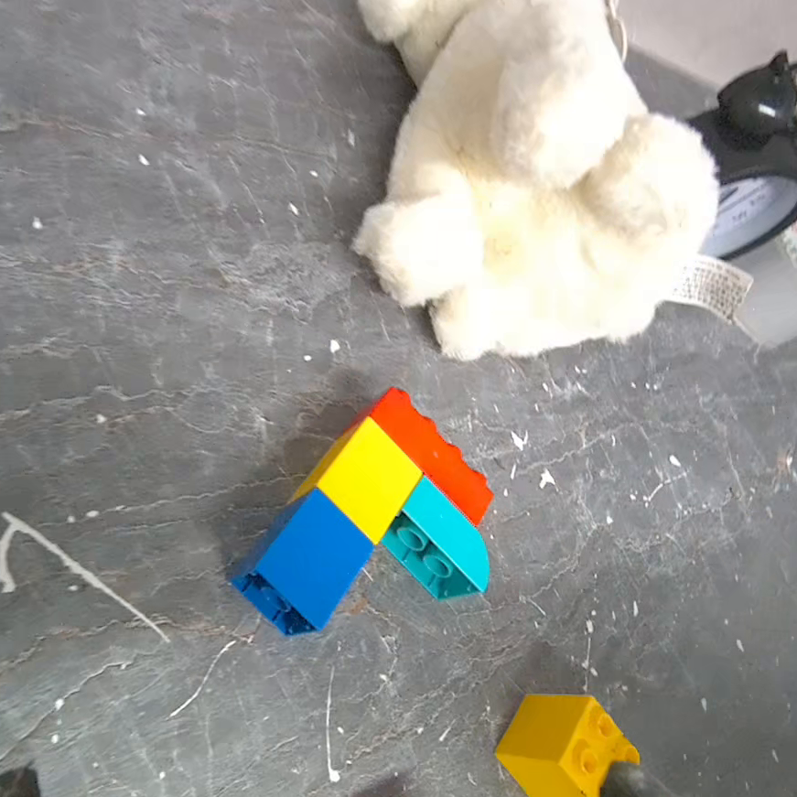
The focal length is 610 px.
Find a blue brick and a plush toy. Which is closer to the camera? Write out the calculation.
Blue brick: pixel (312, 553), depth: about 22.1 cm
Plush toy: pixel (537, 225), depth: about 28.2 cm
Comparison: 22.1 < 28.2
Answer: blue brick
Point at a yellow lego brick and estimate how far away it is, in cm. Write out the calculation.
Pixel: (562, 744)
Edge pixels: (530, 796), (600, 707)
Span in pixels = sqrt((600 - 530)^2 + (796 - 707)^2) = 113 px
Real span: about 4.8 cm
Distance from the camera = focal length * real span / span in pixels = 610 * 4.8 / 113 = 25.9 cm
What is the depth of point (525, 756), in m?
0.253
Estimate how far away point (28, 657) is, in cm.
20.3
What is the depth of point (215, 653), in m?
0.229
